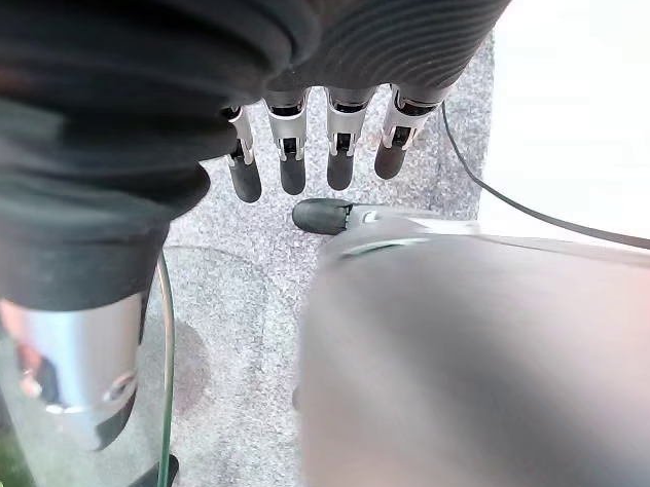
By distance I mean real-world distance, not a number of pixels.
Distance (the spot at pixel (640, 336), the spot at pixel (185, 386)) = 29.3 inches.
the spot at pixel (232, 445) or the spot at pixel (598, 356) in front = The spot at pixel (598, 356).
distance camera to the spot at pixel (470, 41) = 2.9 inches.
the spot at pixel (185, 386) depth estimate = 26.6 inches.
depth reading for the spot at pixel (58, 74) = 1.3 inches.
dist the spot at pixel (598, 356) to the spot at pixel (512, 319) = 1.1 inches.
